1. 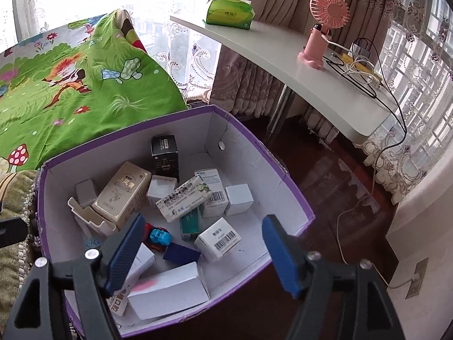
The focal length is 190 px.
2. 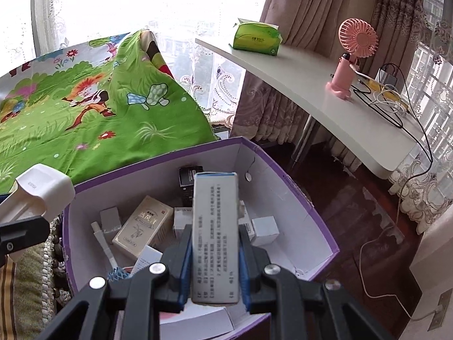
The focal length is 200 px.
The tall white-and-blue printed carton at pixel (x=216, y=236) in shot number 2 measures 2.4 cm across.
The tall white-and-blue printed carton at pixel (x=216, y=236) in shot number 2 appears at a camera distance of 10.1 cm.
